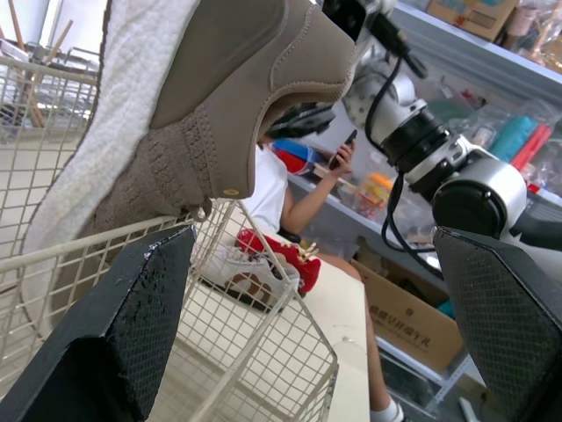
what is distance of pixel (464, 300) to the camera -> 8.5 centimeters
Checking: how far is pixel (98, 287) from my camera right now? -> 6.4 centimeters
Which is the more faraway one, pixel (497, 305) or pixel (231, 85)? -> Pixel (231, 85)
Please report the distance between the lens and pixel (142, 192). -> 16.3 centimeters
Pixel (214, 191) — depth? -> 17.0 centimeters
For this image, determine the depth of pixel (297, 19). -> 15.6 centimeters
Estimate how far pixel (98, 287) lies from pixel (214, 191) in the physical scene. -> 10.9 centimeters
